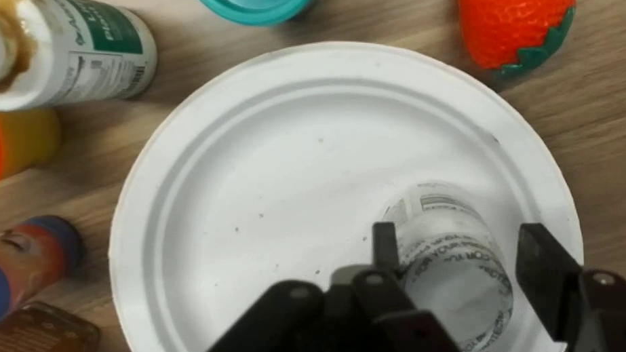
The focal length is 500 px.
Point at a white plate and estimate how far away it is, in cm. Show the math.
Location: (335, 123)
Opposite edges: (109, 256), (527, 125)
Apparent size = √((527 - 109)² + (256 - 125)²) = 438 px
True size ≈ 19.8 cm
Depth = focal length · true size / apparent size = 500 · 19.8 / 438 = 22.6 cm
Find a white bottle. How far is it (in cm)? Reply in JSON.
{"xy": [36, 48], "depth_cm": 15.5}
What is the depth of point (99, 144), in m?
0.241
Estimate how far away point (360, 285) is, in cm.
12.2
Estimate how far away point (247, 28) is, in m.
0.226
